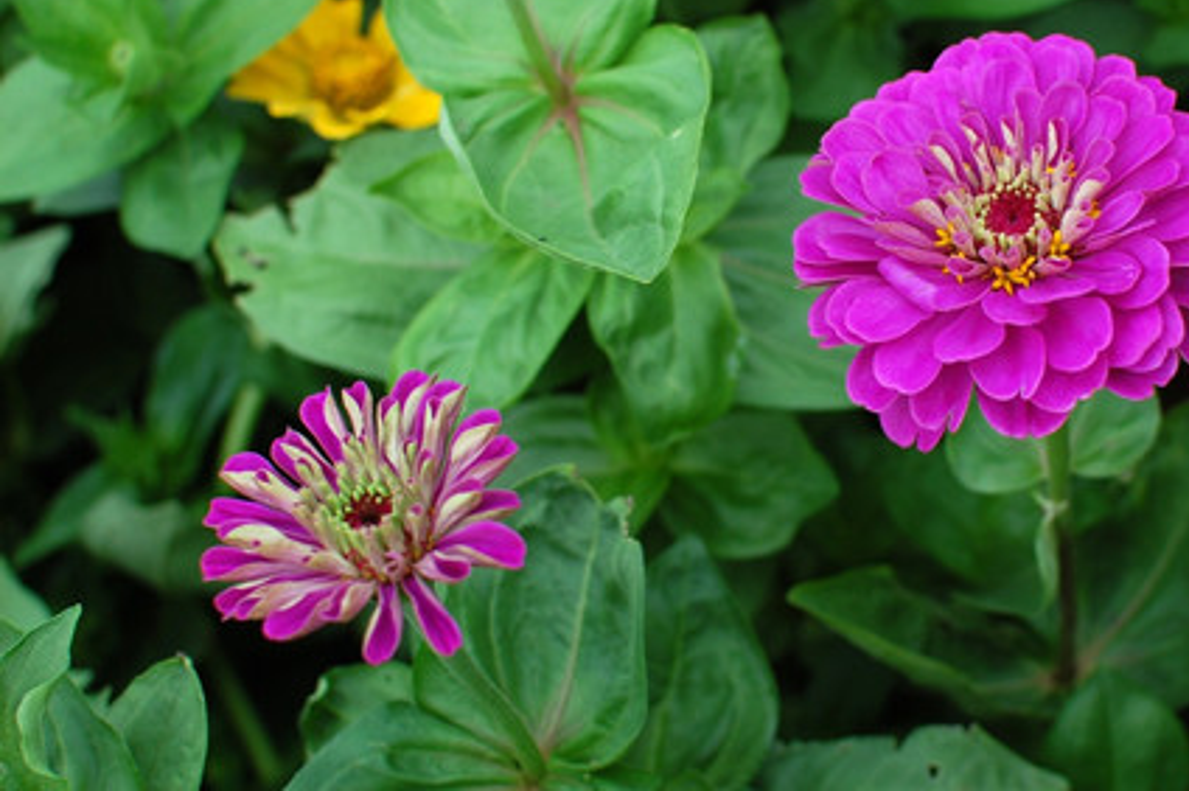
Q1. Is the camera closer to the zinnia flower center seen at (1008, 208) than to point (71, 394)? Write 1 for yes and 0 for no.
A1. 1

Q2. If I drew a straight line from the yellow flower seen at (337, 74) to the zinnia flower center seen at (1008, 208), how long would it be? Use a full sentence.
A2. The estimated distance from the zinnia flower center seen at (1008, 208) to the yellow flower seen at (337, 74) is 241 millimeters.

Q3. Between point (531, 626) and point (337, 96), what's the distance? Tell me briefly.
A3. The distance of point (531, 626) from point (337, 96) is about 181 millimeters.

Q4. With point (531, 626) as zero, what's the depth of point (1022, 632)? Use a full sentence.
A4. Compared with point (531, 626), point (1022, 632) is farther from the lens by 85 millimeters.

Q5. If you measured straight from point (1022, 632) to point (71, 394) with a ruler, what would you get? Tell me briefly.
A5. distance from point (1022, 632) to point (71, 394) is roughly 297 millimeters

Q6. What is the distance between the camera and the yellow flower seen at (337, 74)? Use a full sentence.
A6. The estimated depth of the yellow flower seen at (337, 74) from the camera is 665 millimeters.

